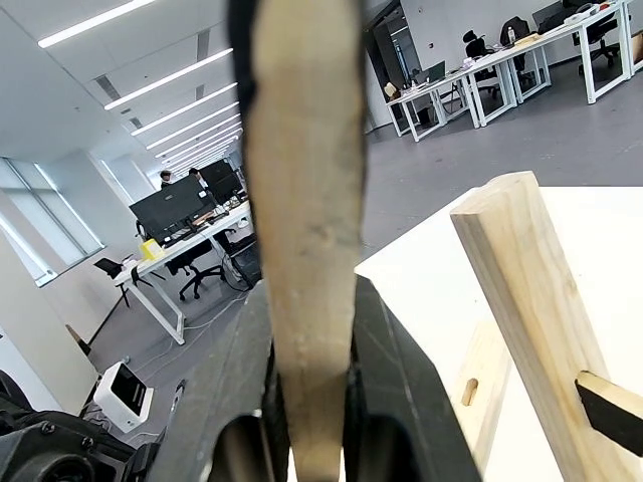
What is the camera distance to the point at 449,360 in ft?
1.19

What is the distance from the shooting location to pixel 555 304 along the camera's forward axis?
0.14 metres

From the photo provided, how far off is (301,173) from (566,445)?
0.594 ft

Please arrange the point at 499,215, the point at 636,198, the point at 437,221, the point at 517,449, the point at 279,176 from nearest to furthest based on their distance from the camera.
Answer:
the point at 279,176 → the point at 499,215 → the point at 517,449 → the point at 636,198 → the point at 437,221

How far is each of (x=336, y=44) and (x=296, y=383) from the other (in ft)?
0.20

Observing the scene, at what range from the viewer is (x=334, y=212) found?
5.4 centimetres

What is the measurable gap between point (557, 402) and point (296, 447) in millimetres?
134

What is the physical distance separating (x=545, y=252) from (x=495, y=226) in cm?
2.8

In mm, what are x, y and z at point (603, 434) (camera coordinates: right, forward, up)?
(128, 135, -78)

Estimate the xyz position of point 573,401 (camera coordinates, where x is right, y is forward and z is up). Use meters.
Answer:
(0.116, 0.138, -0.063)

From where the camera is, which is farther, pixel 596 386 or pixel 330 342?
pixel 596 386

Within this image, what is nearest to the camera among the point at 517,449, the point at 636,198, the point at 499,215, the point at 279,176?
the point at 279,176

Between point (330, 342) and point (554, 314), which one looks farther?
point (554, 314)

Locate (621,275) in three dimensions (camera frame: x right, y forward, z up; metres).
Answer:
(0.348, 0.347, -0.017)

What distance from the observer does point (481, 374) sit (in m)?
0.30

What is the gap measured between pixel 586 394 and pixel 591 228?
413mm

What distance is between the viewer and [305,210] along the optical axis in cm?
5.3

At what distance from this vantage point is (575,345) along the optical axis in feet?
0.46

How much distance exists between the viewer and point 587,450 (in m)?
0.14

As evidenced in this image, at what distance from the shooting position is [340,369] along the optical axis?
61 mm

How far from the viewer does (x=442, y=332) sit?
405 mm

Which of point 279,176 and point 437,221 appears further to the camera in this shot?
point 437,221
